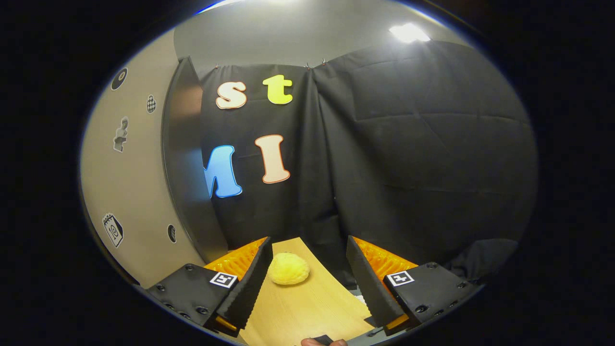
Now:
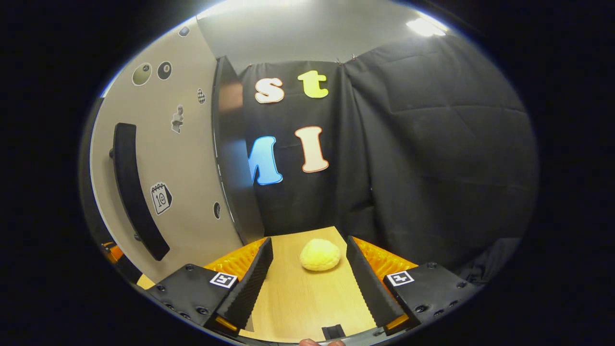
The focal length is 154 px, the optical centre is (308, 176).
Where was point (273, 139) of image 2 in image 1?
[231, 148]
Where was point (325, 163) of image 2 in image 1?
[287, 173]
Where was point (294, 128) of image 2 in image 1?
[254, 136]
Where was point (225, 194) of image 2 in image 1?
[178, 214]
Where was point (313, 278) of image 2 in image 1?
[286, 291]
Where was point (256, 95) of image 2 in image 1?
[217, 100]
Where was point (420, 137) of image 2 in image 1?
[386, 146]
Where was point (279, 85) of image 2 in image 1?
[243, 90]
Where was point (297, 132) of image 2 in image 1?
[257, 141]
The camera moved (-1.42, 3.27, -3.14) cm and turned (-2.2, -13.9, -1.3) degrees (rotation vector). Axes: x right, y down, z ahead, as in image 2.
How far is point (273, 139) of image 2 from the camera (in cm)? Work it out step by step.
Same point in image 1: (231, 148)
Lens distortion: too large to triangulate
Depth ~ 80.6 cm
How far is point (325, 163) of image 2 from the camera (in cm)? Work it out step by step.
Same point in image 1: (287, 173)
Lens distortion: small
Corrected for the turn = (287, 173) rotated by (2.2, 13.9, 1.3) degrees = (325, 167)
Disparity in y = 167 - 163 = 4 px, too small to triangulate
Depth ~ 90.0 cm
